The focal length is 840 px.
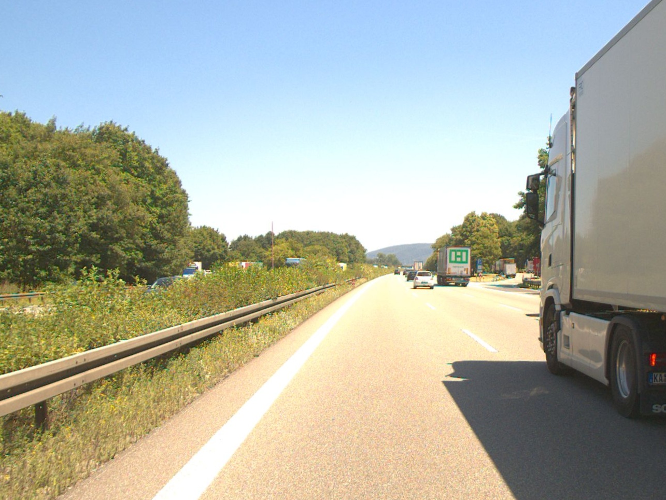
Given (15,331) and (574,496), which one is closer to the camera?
(574,496)

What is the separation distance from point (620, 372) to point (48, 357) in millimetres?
5866

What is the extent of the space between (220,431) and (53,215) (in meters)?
63.3

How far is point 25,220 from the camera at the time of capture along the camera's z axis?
6472 cm

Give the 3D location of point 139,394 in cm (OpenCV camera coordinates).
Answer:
(-209, 150, 928)

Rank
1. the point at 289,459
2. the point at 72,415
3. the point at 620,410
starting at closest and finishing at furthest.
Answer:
the point at 289,459, the point at 72,415, the point at 620,410

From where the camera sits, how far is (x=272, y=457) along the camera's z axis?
273 inches

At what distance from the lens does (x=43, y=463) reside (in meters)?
6.22

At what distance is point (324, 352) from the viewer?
51.1ft

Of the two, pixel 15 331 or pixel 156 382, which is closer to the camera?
pixel 15 331

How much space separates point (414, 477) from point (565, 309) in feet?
21.1

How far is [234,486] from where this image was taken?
596 centimetres

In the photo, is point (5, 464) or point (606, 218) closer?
point (5, 464)

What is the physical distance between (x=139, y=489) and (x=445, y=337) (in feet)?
45.1

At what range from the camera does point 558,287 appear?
41.4 ft

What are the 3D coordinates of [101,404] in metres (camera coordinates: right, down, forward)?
(-2.25, 1.44, 8.35)

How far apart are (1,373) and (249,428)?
7.78 ft

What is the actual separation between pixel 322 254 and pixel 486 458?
4845 centimetres

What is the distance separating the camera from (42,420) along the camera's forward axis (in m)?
8.01

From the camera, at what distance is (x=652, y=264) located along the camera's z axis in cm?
791

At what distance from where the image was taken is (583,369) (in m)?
10.7

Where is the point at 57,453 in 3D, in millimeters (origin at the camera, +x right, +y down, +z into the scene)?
(-2106, 1491, 6608)

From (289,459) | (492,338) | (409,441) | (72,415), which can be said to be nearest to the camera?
(289,459)
